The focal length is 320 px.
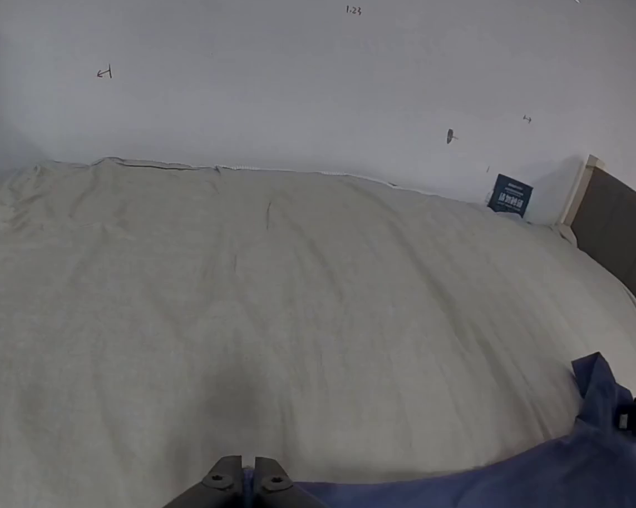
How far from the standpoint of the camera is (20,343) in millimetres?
200

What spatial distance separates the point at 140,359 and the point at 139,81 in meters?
0.812

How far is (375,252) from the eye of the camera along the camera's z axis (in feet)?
1.580

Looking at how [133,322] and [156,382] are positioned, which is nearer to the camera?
[156,382]

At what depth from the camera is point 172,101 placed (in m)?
0.752

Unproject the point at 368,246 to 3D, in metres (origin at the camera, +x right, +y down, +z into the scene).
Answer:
(0.079, -0.013, 0.496)

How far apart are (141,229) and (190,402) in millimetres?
306

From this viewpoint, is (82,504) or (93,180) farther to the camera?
(93,180)

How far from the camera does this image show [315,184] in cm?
74.1

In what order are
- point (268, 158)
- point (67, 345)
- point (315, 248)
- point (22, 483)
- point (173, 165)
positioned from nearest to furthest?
point (22, 483) → point (67, 345) → point (315, 248) → point (173, 165) → point (268, 158)

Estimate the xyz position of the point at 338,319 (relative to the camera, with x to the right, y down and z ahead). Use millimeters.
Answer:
(22, 68, 327)

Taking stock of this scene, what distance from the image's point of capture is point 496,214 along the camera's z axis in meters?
0.925

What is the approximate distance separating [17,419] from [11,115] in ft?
3.471

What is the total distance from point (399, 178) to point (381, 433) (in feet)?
2.758

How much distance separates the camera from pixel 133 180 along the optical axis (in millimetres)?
603

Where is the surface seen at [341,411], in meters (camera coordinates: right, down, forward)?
(0.023, 0.123, 0.231)

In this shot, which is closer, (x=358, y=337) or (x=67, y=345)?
(x=67, y=345)

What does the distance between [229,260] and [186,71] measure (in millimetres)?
644

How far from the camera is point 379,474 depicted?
191 millimetres

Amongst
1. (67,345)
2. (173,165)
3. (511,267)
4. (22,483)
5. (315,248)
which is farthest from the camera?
(173,165)

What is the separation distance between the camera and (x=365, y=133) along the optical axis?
0.874 m

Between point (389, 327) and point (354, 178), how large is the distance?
0.606 meters

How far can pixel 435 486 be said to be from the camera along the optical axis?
186 millimetres
